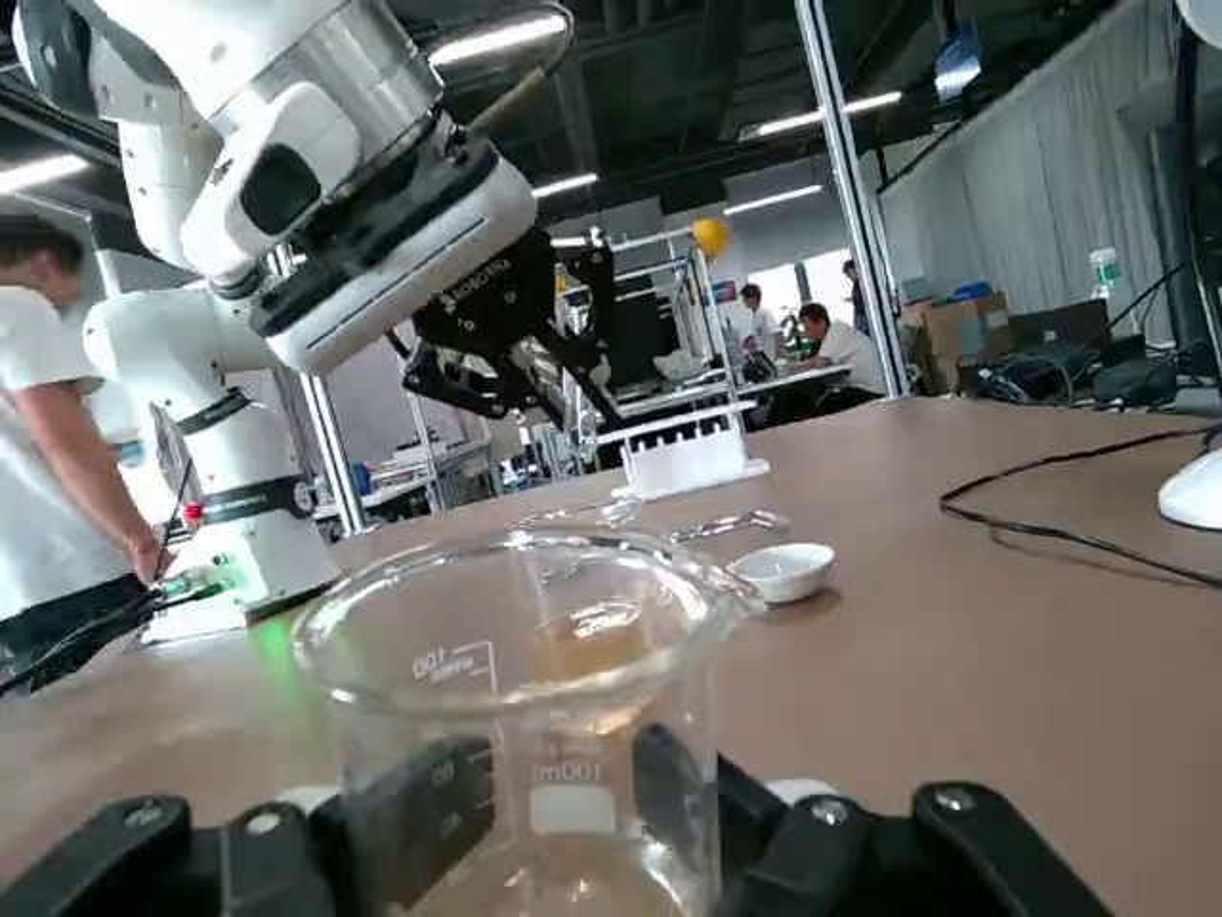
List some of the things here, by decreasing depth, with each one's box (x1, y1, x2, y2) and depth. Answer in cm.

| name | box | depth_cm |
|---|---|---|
| white test tube rack | [598, 401, 771, 501] | 102.2 |
| small white bowl | [729, 543, 834, 604] | 45.3 |

